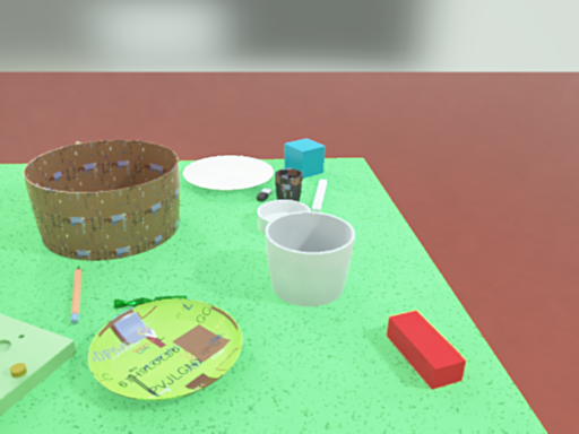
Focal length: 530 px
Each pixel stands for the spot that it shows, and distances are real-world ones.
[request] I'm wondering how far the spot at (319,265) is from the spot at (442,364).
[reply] Approximately 17.3 centimeters.
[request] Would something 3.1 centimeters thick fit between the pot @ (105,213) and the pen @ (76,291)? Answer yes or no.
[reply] No.
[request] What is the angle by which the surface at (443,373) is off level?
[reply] Approximately 89°.
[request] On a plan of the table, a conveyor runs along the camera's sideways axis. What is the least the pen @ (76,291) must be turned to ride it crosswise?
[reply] Approximately 18°.
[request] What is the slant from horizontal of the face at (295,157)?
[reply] Approximately 90°.
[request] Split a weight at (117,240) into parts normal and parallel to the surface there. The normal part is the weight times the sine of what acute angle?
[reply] Approximately 4°.
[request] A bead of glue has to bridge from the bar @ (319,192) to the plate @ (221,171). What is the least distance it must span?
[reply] Approximately 8.8 centimeters.
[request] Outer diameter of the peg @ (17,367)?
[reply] Approximately 1.4 centimeters.
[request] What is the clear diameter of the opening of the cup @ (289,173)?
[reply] Approximately 4.3 centimeters.
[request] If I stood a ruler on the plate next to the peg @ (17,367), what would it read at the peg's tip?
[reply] Approximately 0.6 centimeters.
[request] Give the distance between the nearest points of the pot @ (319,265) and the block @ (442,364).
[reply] Approximately 8.0 centimeters.
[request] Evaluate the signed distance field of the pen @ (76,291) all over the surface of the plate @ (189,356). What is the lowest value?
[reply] Approximately 4.9 centimeters.
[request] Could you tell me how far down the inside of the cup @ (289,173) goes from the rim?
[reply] Approximately 4.8 centimeters.
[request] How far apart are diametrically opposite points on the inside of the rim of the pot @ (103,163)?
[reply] Approximately 21.2 centimeters.
